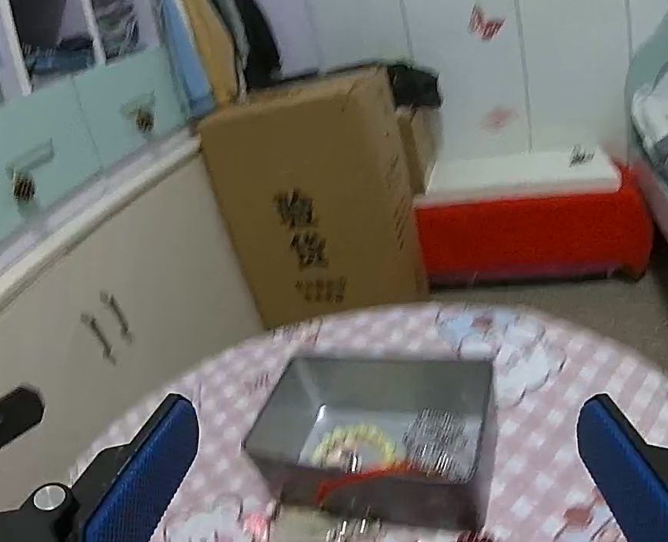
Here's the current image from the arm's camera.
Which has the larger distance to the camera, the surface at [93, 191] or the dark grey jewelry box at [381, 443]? surface at [93, 191]
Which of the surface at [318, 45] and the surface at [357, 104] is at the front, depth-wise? surface at [357, 104]
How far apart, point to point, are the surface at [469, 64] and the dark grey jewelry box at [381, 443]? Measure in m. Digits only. 1.52
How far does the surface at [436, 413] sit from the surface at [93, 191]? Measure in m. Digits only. 0.95
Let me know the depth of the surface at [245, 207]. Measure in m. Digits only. 1.23
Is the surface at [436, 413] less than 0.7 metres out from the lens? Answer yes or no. yes
